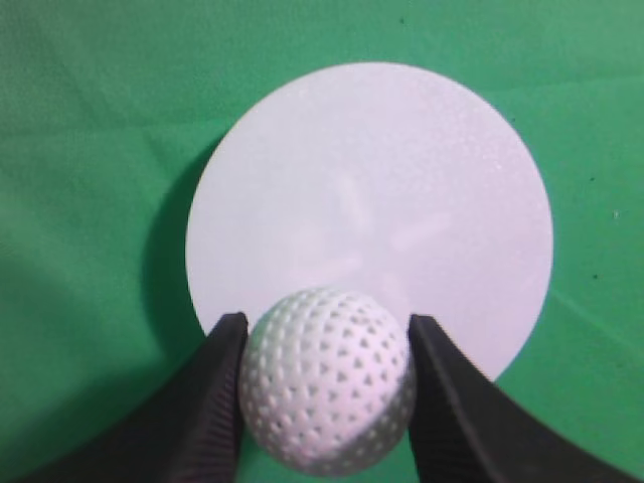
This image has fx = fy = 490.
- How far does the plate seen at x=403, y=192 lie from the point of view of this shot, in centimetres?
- 15.8 centimetres
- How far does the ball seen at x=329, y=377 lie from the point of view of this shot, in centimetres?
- 9.2 centimetres
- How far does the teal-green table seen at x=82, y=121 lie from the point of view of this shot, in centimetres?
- 17.0 centimetres
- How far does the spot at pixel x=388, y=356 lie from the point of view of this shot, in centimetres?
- 9.6 centimetres
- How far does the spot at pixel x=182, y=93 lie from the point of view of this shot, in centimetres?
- 16.8 centimetres
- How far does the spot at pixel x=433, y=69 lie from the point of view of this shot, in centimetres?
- 16.2 centimetres
